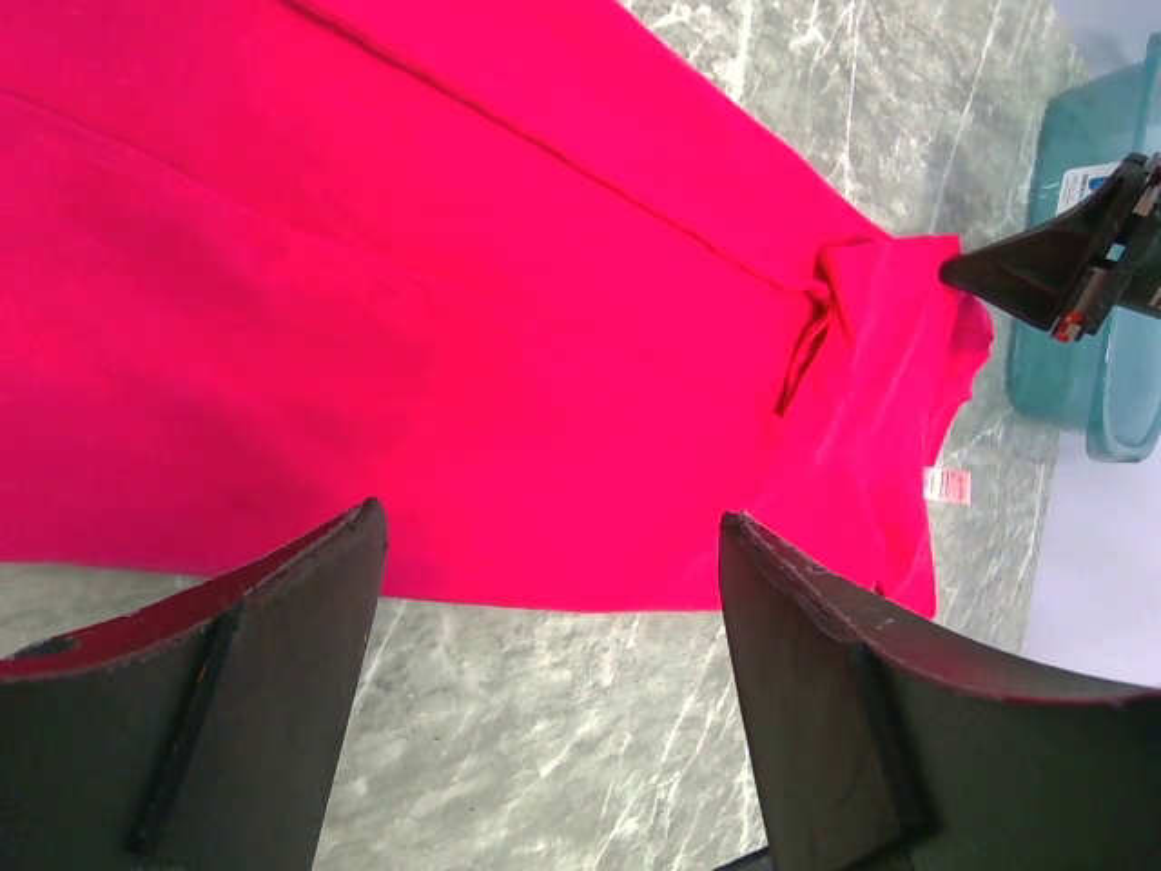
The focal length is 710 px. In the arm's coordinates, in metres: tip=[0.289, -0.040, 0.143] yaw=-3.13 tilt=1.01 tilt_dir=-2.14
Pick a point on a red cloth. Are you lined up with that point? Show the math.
Red cloth: pixel (461, 262)
Where the gripper would land, going straight down: (322, 462)
Error right in the image ≈ 0.054 m
Error up in the image ≈ 0.073 m
Image right, in the arm's axes = (cos(yaw), sin(yaw)) = (cos(-3.13), sin(-3.13)) = (-1.000, -0.012)
Image up, in the arm's axes = (-sin(yaw), cos(yaw)) = (0.012, -1.000)
Move = error right × image right + error up × image up = 0.054 × (-1.000, -0.012) + 0.073 × (0.012, -1.000) = (-0.053, -0.074) m
New position = tip + move = (0.289, -0.040) + (-0.053, -0.074) = (0.236, -0.114) m
Length of the move = √((-0.053)² + (-0.074)²) = 0.091 m
Lined up (within 0.02 m)? 0.091 ≥ 0.02, so no
